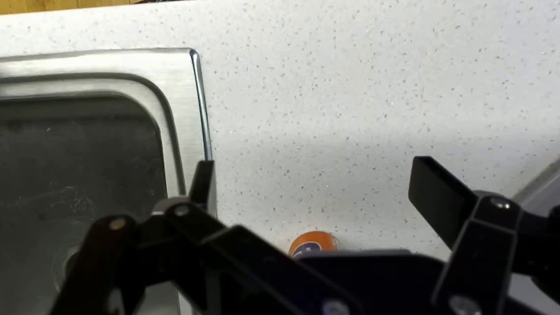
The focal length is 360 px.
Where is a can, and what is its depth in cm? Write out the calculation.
Pixel: (316, 241)
Opposite edges: (290, 245), (336, 239)
Size in the image = sqrt((336 - 290)**2 + (245 - 239)**2) = 46 px
Actual size ~ 4.8 cm
Distance = focal length * actual size / size in the image = 360 * 4.8 / 46 = 37.6 cm
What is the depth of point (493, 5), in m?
0.319
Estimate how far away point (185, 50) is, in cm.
34.2
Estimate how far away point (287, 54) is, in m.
0.340
